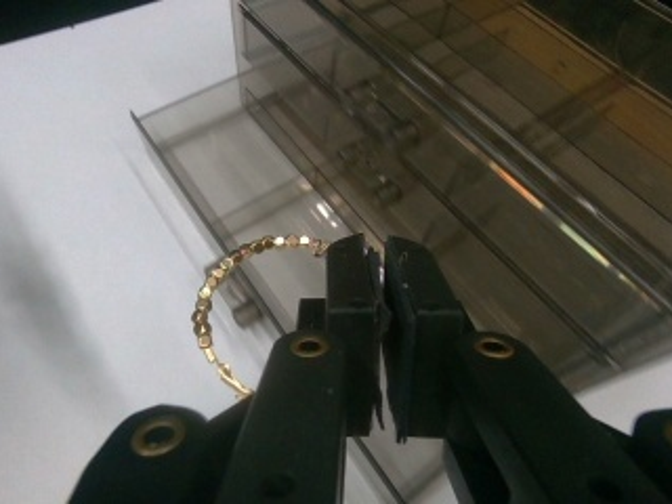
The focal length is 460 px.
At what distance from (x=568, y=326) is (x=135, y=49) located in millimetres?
310

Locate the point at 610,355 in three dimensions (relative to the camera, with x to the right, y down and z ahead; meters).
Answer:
(0.085, 0.032, 0.142)

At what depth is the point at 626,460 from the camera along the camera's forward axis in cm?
5.2

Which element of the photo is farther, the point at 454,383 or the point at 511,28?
the point at 511,28

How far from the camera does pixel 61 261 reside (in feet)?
0.726

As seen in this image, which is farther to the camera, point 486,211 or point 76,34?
point 76,34

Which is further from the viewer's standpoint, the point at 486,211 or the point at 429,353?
the point at 486,211

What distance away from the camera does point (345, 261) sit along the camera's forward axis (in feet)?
0.315

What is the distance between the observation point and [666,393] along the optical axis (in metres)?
0.216

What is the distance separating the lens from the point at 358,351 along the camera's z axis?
0.079 m

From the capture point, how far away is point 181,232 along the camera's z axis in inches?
9.30

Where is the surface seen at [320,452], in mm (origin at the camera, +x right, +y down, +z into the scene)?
(-2, 23, 53)

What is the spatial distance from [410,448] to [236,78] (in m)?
0.212

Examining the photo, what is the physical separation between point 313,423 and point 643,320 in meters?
0.113

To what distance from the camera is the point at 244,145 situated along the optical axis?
0.267 metres

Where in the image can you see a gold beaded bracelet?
(221, 288)

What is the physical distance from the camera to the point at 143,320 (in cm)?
21.0

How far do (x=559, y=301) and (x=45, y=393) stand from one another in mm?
206
